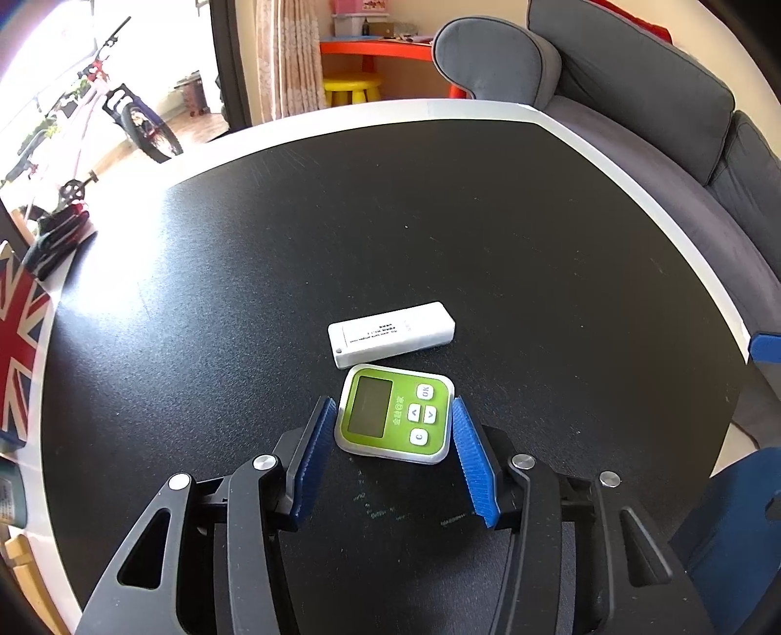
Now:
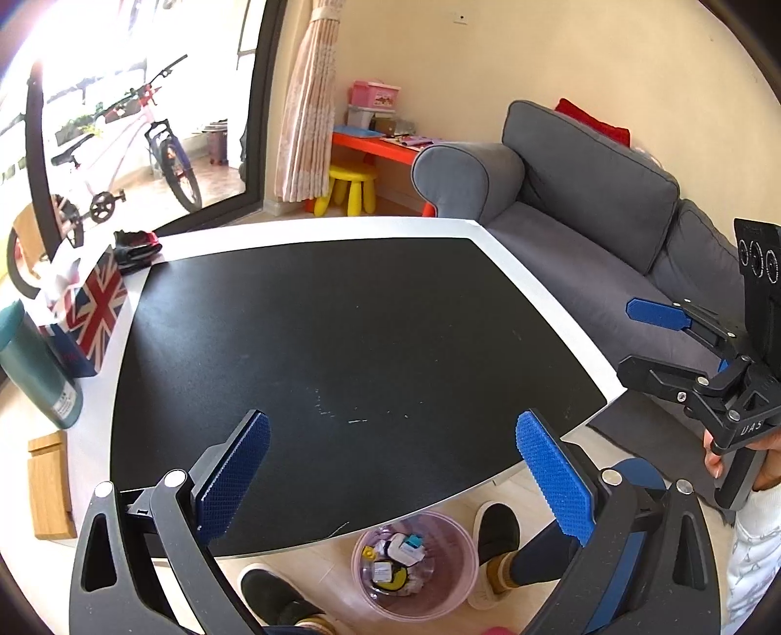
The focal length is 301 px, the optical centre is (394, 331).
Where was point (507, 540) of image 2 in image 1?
hidden
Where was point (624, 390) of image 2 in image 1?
[749, 338]
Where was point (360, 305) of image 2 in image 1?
[411, 224]
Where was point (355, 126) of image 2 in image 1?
[345, 35]
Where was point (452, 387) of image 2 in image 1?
[618, 385]
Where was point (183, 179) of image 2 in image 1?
[157, 137]
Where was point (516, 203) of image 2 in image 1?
[557, 97]
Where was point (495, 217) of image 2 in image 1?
[546, 107]
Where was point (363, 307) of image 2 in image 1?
[419, 228]
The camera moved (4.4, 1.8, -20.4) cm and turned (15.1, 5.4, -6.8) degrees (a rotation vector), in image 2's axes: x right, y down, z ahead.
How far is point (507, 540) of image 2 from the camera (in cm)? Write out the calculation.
In image 1: hidden, so can't triangulate
Depth ≈ 53.8 cm
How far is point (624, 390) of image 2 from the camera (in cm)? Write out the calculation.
In image 1: (749, 338)
Lens distortion: too large to triangulate
Depth ≈ 39.6 cm
